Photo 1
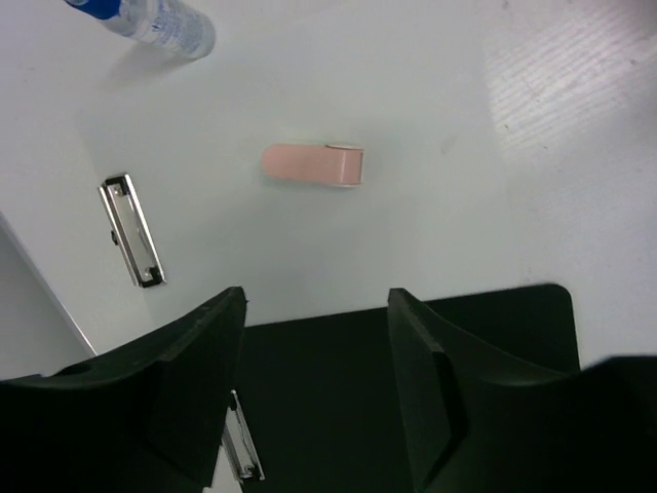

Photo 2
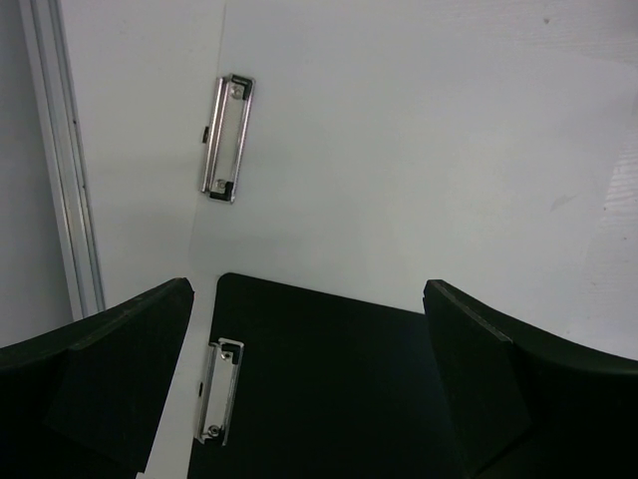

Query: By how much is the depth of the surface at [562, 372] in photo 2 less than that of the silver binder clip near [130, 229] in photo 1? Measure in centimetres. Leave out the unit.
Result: 27.2
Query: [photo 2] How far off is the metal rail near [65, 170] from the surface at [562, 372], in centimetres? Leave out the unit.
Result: 37.4
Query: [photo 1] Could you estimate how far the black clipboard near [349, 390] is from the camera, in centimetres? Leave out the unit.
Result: 33.1
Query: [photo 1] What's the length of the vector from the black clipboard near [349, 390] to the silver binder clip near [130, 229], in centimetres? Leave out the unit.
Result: 22.7
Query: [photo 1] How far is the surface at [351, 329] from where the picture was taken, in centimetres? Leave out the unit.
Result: 31.6
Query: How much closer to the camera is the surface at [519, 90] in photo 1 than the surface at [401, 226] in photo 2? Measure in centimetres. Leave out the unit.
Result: 5.3
